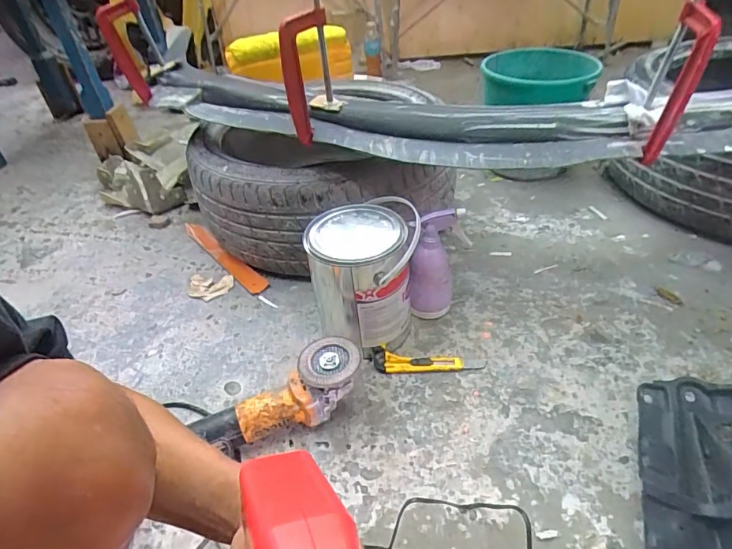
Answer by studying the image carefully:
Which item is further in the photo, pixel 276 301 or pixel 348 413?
pixel 276 301

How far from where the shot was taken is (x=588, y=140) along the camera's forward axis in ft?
2.319

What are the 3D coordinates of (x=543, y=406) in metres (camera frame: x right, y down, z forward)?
(0.266, 0.198, 0.694)

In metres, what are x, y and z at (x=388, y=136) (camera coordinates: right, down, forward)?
(0.037, -0.228, 0.763)

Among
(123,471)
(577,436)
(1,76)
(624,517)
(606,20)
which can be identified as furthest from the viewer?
(1,76)

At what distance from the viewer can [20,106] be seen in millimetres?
2130

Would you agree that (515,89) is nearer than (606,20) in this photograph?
Yes

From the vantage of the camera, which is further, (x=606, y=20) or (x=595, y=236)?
(x=606, y=20)

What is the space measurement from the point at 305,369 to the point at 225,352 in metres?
0.241

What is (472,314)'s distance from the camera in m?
0.858

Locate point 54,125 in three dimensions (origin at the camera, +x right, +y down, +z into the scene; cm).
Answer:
(-119.6, -57.5, 178.3)

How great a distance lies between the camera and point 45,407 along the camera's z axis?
0.219m

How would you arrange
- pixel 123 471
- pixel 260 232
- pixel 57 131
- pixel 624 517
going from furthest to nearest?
pixel 57 131 → pixel 260 232 → pixel 624 517 → pixel 123 471

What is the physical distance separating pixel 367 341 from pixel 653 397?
1.390 feet

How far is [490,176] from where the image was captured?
1.267m

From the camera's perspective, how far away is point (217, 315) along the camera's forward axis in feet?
2.972

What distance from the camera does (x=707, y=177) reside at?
0.917 metres

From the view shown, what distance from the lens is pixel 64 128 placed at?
177.0 cm

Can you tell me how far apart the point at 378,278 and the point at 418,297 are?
0.165 m

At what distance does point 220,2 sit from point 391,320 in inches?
58.30

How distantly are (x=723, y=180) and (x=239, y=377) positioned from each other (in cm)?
98.3

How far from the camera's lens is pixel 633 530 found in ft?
1.839

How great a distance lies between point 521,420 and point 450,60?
6.142ft
